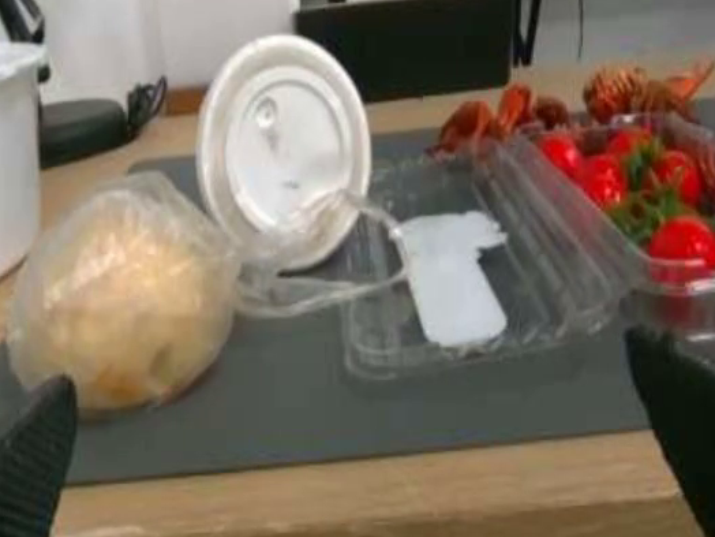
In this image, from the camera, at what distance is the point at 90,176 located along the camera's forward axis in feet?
1.845

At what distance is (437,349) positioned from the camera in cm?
25.9

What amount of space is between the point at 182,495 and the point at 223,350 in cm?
7.9

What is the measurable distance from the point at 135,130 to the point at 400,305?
468 mm

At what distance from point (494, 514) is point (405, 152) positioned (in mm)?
362

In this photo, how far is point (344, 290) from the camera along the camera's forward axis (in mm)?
303

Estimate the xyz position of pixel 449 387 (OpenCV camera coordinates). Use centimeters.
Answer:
(3.4, 3.4, 25.2)

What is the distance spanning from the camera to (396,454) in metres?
0.223

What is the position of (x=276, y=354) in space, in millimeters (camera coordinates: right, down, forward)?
(-35, 28, 279)

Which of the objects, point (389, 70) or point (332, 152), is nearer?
point (332, 152)

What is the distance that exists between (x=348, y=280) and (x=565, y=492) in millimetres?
143

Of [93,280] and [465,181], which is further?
[465,181]

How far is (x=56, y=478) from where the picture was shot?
0.344ft

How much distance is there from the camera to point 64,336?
23.5 cm

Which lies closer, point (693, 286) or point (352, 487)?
point (352, 487)

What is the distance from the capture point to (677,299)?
0.843 feet

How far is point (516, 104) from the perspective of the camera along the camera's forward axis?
47.8 cm
